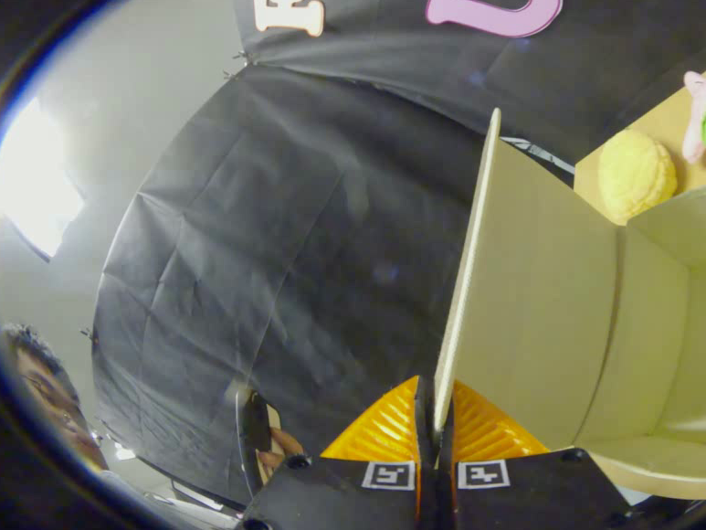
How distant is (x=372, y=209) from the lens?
73.3 cm

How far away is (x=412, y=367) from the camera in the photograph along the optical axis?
25.68 inches

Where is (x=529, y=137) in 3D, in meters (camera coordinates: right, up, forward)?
(0.494, 0.444, 0.700)

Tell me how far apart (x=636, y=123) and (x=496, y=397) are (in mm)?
728

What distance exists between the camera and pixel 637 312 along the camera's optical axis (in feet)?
0.595

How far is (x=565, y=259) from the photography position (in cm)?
17.6

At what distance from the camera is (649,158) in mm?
246

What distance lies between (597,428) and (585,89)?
79.9 cm

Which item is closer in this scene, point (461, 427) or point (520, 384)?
point (461, 427)

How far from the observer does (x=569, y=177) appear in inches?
27.88

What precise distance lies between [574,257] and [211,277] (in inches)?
30.48

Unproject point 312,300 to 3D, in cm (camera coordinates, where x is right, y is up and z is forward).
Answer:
(-9.7, -9.3, 70.0)

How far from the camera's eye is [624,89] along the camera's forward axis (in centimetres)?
35.6

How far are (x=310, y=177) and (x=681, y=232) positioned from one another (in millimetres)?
781

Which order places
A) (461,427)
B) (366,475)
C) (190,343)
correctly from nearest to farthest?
(366,475) < (461,427) < (190,343)

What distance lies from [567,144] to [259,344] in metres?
1.038

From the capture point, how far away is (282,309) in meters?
0.701

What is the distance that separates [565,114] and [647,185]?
0.453 meters

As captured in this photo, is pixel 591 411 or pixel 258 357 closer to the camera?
pixel 591 411

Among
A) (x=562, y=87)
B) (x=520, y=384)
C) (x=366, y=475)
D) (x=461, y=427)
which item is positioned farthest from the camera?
(x=562, y=87)

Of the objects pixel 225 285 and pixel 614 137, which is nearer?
pixel 614 137

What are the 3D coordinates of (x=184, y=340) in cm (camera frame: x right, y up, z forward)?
(-47.8, -22.6, 70.8)

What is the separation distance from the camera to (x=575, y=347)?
16.7 cm
